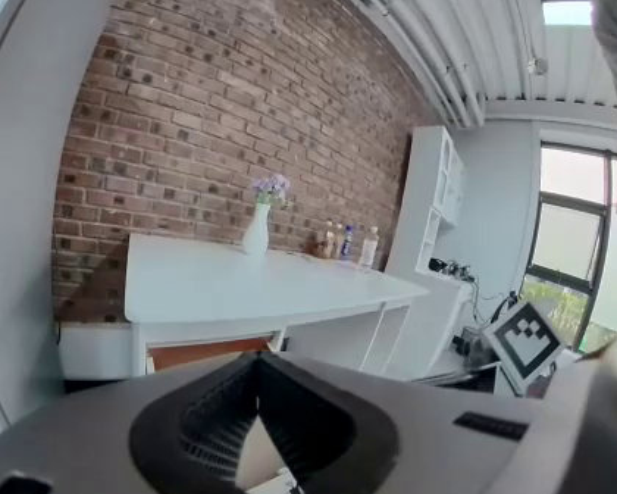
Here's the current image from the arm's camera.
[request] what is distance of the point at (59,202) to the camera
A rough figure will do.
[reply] 18 inches
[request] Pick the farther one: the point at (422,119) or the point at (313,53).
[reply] the point at (422,119)
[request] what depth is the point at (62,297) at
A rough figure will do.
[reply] 20 inches
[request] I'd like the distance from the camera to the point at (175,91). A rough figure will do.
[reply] 25 inches
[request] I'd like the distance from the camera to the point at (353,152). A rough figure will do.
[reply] 54 inches
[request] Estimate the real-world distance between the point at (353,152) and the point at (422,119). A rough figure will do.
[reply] 50 inches
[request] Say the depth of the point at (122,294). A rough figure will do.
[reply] 26 inches
